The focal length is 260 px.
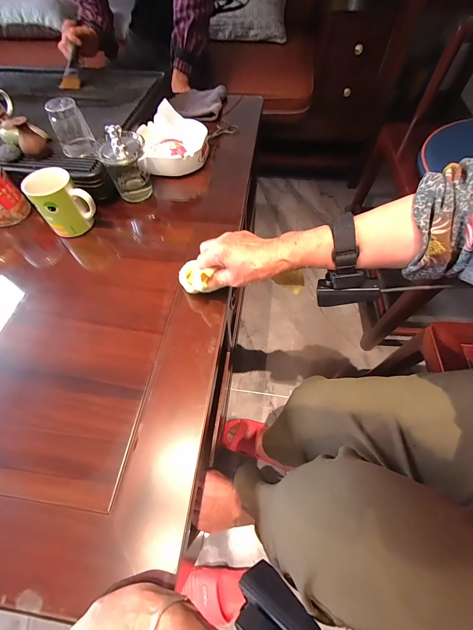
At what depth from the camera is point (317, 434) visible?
0.355 metres

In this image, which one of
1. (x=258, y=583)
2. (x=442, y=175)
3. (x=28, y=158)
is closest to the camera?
(x=258, y=583)

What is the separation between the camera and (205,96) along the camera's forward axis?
30.29 inches

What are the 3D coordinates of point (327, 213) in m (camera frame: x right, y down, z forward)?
(0.444, -0.493, 1.297)

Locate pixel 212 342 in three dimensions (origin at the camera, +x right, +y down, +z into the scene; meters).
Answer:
(-0.034, 0.040, 0.382)

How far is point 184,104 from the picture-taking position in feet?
2.422

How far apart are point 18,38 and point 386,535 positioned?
7.147 ft

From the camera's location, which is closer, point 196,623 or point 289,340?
point 196,623

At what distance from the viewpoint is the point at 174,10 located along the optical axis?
0.816 m

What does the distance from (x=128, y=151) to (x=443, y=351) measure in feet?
2.157

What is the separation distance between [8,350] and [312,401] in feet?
1.451

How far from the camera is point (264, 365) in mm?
892

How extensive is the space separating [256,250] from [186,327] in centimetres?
15.8

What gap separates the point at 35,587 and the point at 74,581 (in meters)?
0.037

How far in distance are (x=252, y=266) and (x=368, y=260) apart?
12.8 cm

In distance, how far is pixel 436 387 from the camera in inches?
13.27

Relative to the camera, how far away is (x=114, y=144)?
468 millimetres

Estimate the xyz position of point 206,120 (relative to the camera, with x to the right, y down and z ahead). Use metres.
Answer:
(-0.080, -0.517, 0.711)

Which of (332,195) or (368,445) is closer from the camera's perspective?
(368,445)

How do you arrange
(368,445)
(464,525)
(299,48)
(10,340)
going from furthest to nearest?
(299,48), (10,340), (368,445), (464,525)

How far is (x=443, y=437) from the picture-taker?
1.001 ft

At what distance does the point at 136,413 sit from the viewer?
33.6cm
